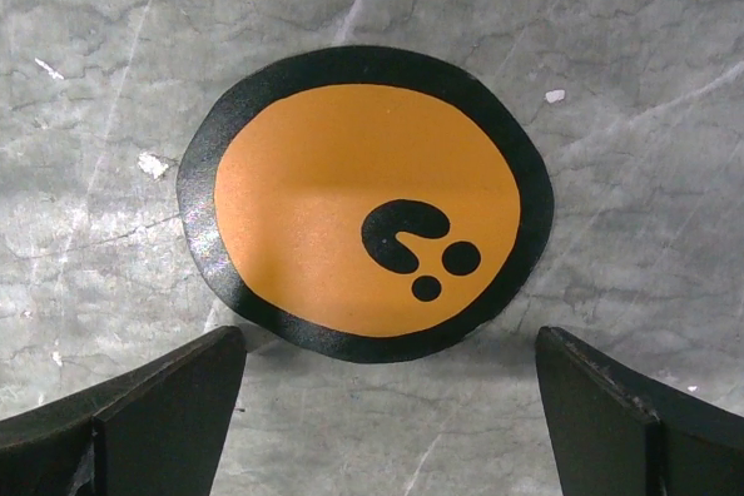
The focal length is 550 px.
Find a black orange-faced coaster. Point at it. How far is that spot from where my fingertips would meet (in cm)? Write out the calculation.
Where the fingertips would meet: at (388, 337), depth: about 14.9 cm
Black orange-faced coaster: at (367, 199), depth: about 13.5 cm
Ahead = object depth - fingertip depth = 13.5 - 14.9 = -1.4 cm
Right of the fingertips: about -0.5 cm
Down from the fingertips: about -3.6 cm
Distance = sqrt(ahead^2 + right^2 + down^2) = sqrt((-1.4)^2 + (-0.5)^2 + (-3.6)^2) = 3.9 cm
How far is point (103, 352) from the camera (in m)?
0.156
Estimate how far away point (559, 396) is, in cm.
12.7
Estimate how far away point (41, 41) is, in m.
0.122
